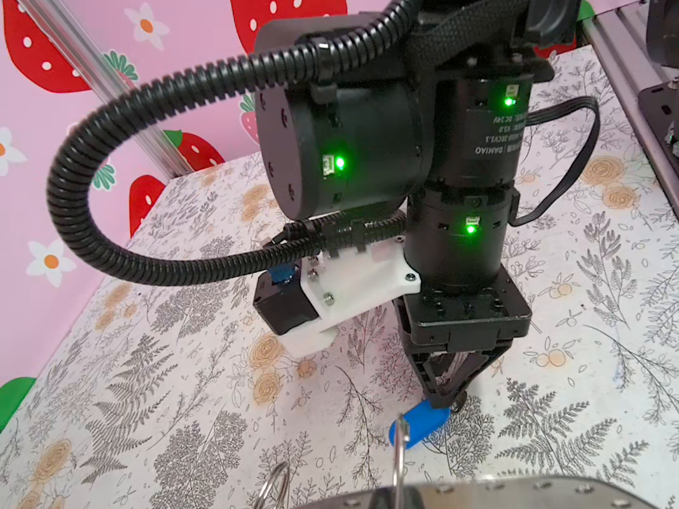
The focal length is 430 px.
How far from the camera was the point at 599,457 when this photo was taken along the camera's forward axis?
0.765ft

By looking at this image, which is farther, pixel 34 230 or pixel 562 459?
pixel 34 230

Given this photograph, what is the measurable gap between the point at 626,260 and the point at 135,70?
0.770 meters

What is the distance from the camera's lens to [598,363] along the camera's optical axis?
0.267 m

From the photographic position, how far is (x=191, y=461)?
0.378 m

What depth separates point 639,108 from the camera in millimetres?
395

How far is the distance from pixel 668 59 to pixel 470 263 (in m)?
0.227

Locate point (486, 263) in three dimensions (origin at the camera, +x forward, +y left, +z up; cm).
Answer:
(21.8, -7.8, -0.5)

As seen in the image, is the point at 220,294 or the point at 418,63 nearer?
the point at 418,63

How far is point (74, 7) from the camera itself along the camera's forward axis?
71.0 centimetres

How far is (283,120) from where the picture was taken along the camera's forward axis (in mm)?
158

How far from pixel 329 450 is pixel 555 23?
11.51 inches

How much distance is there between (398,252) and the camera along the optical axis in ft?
0.764

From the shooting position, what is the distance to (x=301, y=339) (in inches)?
9.76

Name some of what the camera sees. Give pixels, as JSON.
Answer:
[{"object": "keyring", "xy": [566, 493]}]

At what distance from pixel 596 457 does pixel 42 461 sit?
510mm

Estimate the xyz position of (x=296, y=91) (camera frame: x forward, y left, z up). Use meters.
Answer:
(0.148, 0.013, 0.051)

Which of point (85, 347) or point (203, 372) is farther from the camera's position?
point (85, 347)
